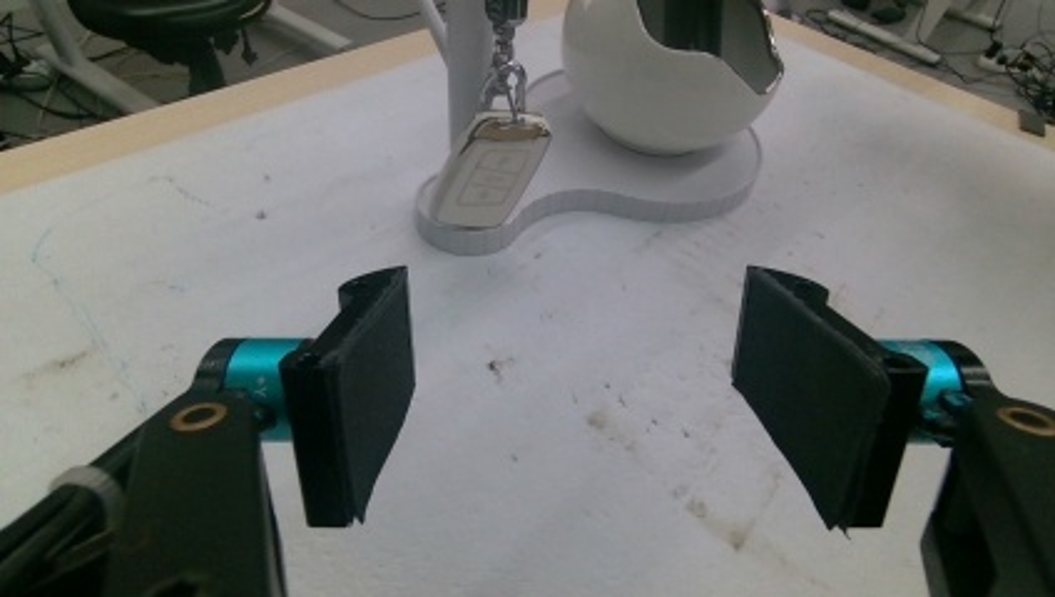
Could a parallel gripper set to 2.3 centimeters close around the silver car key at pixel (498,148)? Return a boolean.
false
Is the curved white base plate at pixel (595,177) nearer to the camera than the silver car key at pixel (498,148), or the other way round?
silver car key
